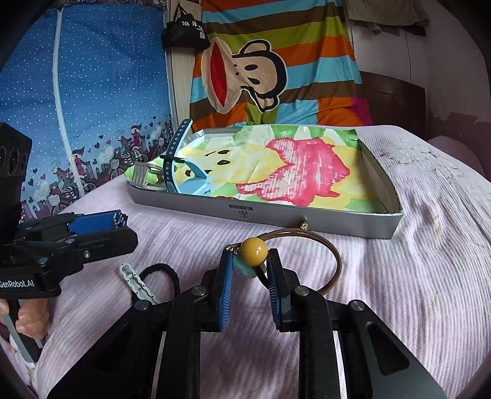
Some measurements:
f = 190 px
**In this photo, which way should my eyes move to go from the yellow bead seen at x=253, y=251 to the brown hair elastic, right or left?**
right

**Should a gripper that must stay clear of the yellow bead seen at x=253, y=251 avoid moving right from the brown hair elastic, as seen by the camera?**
no

